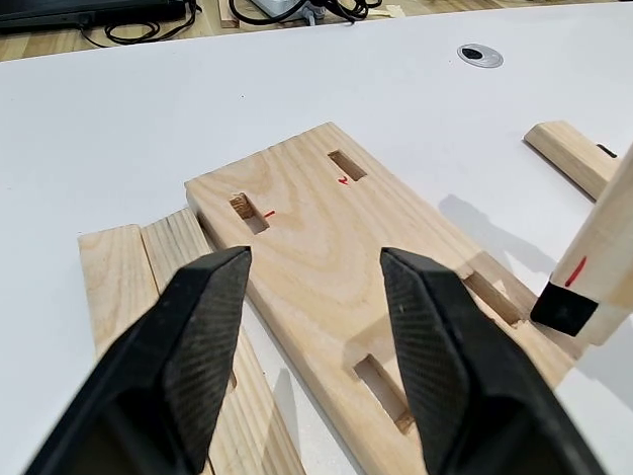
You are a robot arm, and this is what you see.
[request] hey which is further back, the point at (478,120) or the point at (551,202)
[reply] the point at (478,120)
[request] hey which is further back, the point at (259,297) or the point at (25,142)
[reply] the point at (25,142)
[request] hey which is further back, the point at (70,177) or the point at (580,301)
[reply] the point at (70,177)
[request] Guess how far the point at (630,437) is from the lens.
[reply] around 16.5 cm
